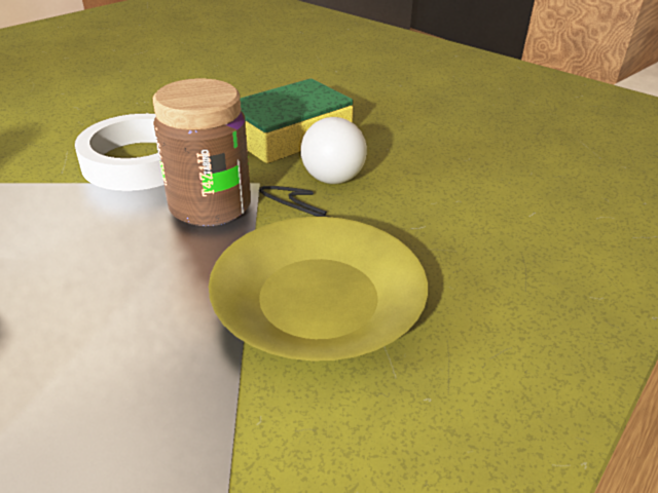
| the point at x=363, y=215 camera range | 478 millimetres |
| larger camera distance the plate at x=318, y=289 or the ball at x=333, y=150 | The ball |
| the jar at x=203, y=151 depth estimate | 414 millimetres |
